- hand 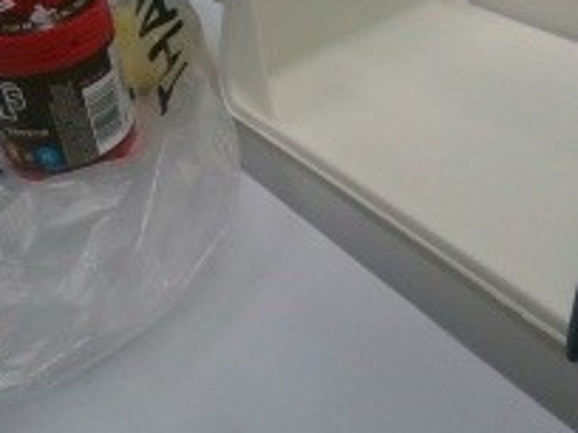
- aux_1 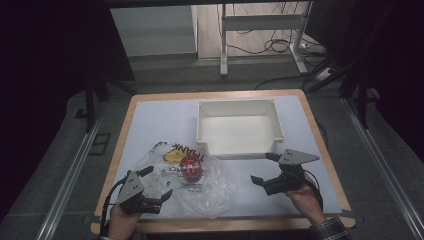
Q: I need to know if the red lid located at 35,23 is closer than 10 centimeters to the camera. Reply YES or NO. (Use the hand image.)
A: NO
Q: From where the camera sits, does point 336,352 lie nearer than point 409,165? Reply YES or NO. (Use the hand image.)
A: YES
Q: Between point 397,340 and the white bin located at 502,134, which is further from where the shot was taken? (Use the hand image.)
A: the white bin located at 502,134
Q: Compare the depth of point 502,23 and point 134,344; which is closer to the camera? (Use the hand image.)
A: point 134,344
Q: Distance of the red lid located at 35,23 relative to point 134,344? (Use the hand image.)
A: about 12.7 centimeters
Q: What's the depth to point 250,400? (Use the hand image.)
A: about 19.8 centimeters
